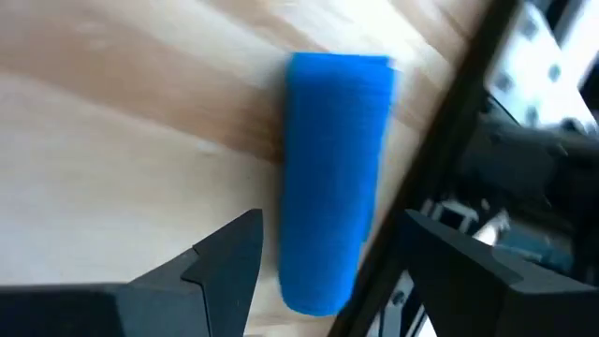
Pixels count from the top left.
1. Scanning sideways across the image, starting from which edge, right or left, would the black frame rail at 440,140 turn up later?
left
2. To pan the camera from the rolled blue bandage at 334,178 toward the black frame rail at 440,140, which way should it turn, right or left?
right
